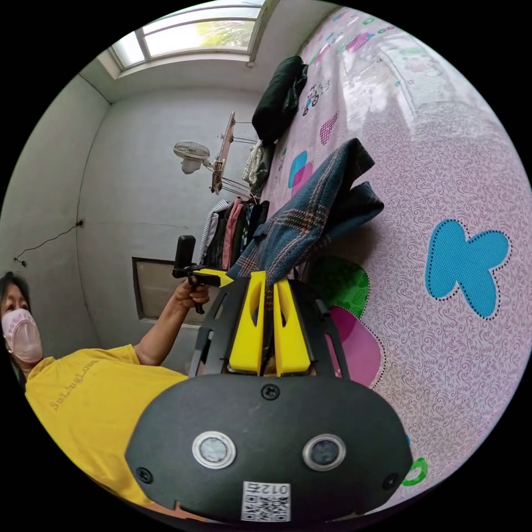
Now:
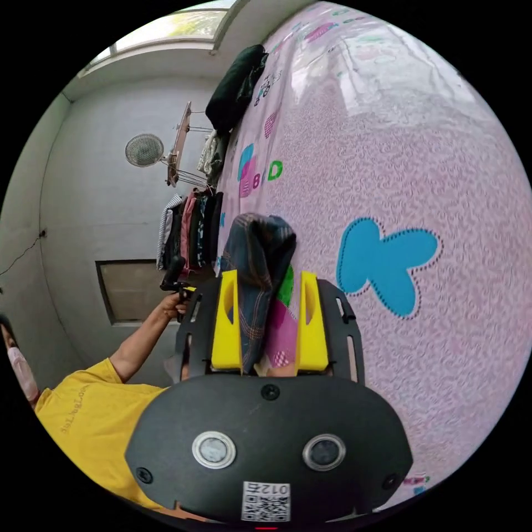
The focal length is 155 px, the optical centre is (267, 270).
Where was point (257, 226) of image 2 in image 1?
moved
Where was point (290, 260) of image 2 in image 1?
[361, 265]
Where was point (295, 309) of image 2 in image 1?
[371, 320]
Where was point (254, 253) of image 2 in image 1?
moved
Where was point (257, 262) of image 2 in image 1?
moved
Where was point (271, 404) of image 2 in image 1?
on the gripper
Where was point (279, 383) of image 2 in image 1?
on the gripper
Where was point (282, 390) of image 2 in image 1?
on the gripper
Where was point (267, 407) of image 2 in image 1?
on the gripper
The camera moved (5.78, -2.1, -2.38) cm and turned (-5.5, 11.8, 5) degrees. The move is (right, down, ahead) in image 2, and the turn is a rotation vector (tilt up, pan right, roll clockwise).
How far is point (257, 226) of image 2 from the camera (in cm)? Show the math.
Same point in image 1: it moved, so can't triangulate
Depth by eye ≈ 18.1 cm
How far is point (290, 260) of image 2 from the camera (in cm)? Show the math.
Same point in image 1: (361, 265)
Lens distortion: too large to triangulate
Depth by eye ≈ 23.8 cm
